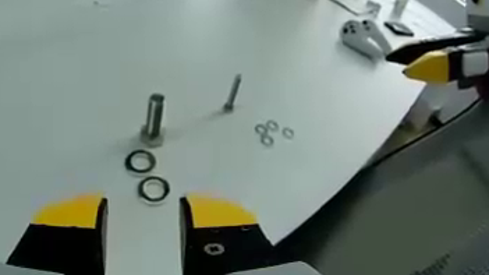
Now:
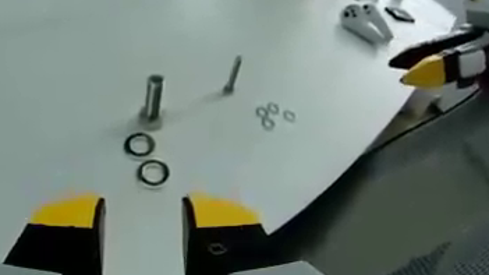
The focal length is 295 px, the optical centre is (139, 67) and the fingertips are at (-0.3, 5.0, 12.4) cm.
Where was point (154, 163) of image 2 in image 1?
[155, 179]
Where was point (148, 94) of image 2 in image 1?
[149, 112]
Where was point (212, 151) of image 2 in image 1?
[212, 168]
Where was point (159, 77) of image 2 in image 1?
[160, 96]
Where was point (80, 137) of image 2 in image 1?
[81, 153]
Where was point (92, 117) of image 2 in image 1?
[94, 134]
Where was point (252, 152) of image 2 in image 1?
[252, 169]
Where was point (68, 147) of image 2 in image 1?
[70, 162]
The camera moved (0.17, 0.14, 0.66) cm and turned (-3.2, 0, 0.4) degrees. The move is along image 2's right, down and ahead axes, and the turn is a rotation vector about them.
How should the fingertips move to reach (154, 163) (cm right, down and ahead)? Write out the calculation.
Match in image 1: (155, 179)
Lens distortion: small
With the camera's turn undone = (155, 179) rotated by (3.2, 0, -0.4) degrees = (155, 160)
Disparity in y = 160 - 163 = -3 px, too small to triangulate
Depth ≈ 31.7 cm
Right of the camera ≈ 1.7 cm
Down from the camera ≈ 10.7 cm
Offset = (right, down, depth) - fingertips = (1.7, 10.7, 31.7) - (-0.3, 5.0, 12.4) = (2.0, 5.7, 19.3) cm
Would the fingertips close on that exact spot? no
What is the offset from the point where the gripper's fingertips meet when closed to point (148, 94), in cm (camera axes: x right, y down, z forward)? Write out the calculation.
Match in image 1: (149, 112)
Lens distortion: small
With the camera's turn undone = (149, 112) rotated by (3.2, 0, -0.4) degrees = (149, 95)
Disparity in x = 149 - 148 = 1 px, too small to triangulate
Depth ≈ 33.0 cm
Right of the camera = (x - centre x) × depth / focal length = (148 - 139) × 33.0 / 295 = 1.0 cm
Down from the camera = (y - centre y) × depth / focal length = (94 - 67) × 33.0 / 295 = 3.0 cm
Offset = (right, down, depth) - fingertips = (1.0, 3.0, 33.0) - (-0.3, 5.0, 12.4) = (1.3, -2.0, 20.6) cm
Would the fingertips close on that exact spot? no
